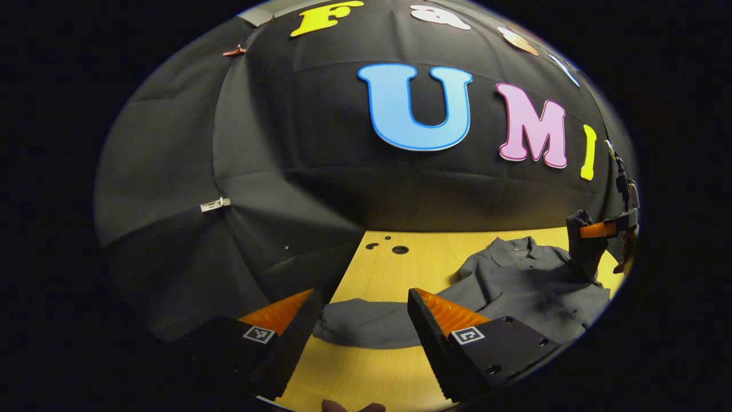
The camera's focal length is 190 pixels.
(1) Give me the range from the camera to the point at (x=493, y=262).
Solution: 414 millimeters
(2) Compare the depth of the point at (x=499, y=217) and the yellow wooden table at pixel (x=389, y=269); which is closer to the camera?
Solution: the yellow wooden table at pixel (x=389, y=269)
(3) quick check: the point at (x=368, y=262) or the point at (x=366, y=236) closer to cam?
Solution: the point at (x=368, y=262)
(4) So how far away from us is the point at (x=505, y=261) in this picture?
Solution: 400 millimeters
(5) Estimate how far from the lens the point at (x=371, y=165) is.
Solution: 528 millimeters
